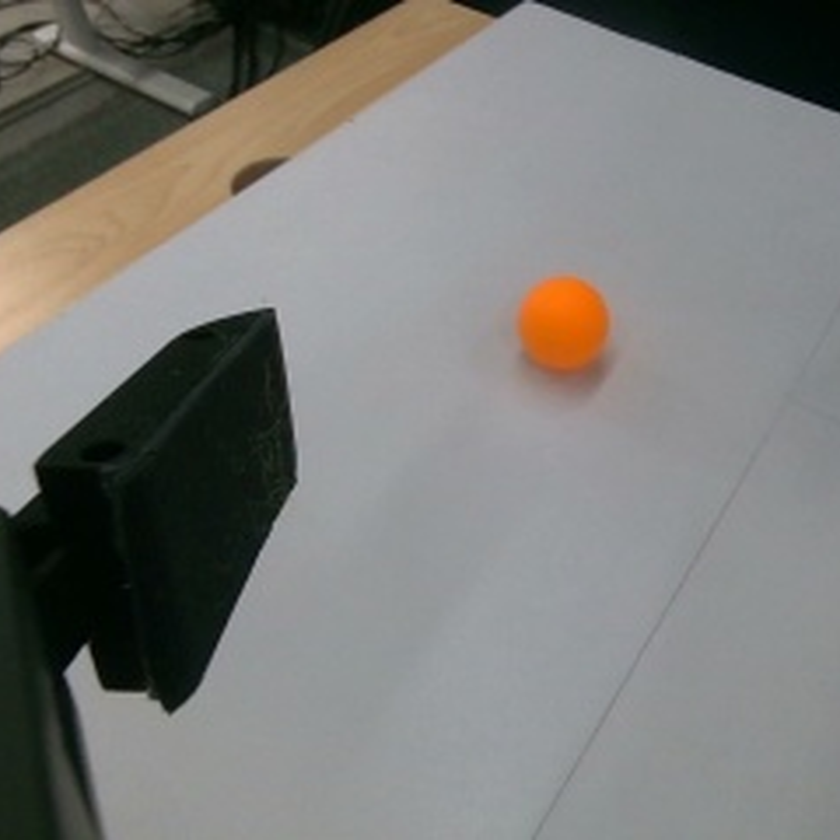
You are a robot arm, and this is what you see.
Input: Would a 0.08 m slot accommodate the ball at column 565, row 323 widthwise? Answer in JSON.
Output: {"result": true}
